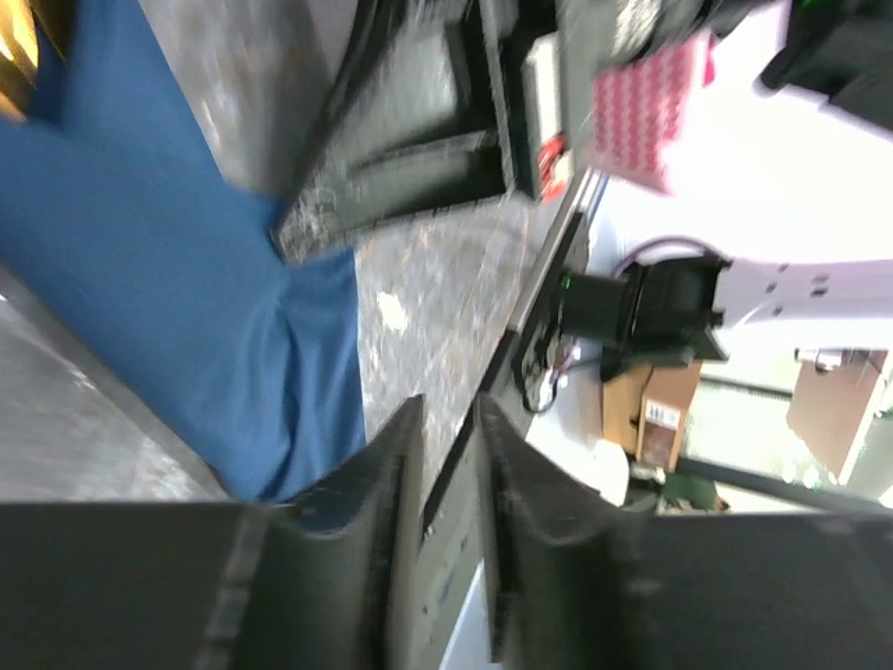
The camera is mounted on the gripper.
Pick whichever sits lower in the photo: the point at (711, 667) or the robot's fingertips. The point at (711, 667).
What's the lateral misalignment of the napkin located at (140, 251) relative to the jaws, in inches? Left 3.1 in.
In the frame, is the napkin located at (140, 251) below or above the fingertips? Above.
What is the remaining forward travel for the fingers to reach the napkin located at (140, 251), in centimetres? Roughly 2.5 cm.
